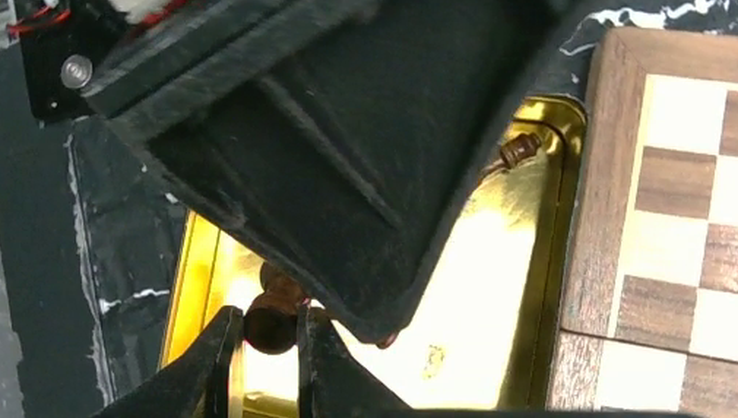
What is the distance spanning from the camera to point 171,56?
0.085m

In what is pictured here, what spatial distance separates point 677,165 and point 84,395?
1.053 ft

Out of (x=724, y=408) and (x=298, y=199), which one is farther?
(x=724, y=408)

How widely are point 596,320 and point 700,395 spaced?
52 millimetres

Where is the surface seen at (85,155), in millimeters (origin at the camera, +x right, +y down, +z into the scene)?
(-165, -31, 355)

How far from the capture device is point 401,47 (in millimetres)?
101

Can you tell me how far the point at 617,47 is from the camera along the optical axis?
1.006 ft

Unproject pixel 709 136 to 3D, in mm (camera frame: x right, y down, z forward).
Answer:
(149, -31, 297)

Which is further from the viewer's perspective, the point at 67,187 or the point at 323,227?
the point at 67,187

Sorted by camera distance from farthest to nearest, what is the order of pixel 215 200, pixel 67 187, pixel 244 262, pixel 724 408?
pixel 67 187, pixel 244 262, pixel 724 408, pixel 215 200

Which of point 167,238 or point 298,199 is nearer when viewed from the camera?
point 298,199

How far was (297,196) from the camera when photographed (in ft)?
0.380

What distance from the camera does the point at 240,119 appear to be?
104 mm

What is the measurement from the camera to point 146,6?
95 millimetres

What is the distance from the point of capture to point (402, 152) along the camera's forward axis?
113mm

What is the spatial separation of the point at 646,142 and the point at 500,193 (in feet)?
0.222

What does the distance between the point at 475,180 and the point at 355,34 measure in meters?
0.035

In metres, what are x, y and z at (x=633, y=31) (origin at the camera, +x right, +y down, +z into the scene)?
(0.120, -0.081, 0.307)

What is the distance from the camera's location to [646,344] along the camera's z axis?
0.286 m

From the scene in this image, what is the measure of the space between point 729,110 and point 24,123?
1.210 ft

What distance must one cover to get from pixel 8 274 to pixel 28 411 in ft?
0.263

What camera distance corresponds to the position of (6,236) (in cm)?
35.2

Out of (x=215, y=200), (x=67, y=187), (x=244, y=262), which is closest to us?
(x=215, y=200)
